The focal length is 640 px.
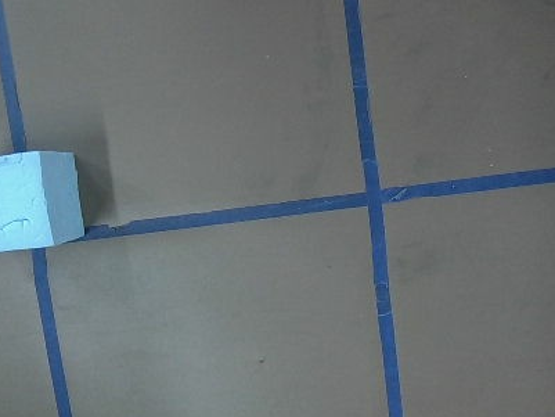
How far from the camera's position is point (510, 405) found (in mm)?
458

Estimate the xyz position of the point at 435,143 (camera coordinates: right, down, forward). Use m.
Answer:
(0.110, -0.045, 0.446)

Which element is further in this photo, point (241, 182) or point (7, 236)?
point (241, 182)

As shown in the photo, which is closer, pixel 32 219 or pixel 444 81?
pixel 32 219

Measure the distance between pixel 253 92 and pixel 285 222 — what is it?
9.3 centimetres

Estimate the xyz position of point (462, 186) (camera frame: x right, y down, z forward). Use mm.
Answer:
(130, -15, 448)

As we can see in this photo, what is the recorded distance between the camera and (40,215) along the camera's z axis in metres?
0.407

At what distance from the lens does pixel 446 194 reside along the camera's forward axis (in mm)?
449

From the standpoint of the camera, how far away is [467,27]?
1.441 feet

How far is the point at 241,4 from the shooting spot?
0.447 metres

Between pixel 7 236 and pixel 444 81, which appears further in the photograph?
pixel 444 81

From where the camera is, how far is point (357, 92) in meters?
0.447

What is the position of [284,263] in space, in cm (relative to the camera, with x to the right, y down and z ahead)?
(0.5, 4.0, 46.0)

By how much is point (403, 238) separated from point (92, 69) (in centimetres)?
24.9

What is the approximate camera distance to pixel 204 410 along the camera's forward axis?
1.547 feet

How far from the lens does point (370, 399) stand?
0.464 meters

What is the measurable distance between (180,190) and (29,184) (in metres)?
0.102

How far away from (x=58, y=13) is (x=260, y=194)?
0.616 ft

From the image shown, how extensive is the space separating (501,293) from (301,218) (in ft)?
0.502

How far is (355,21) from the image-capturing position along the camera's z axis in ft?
1.455
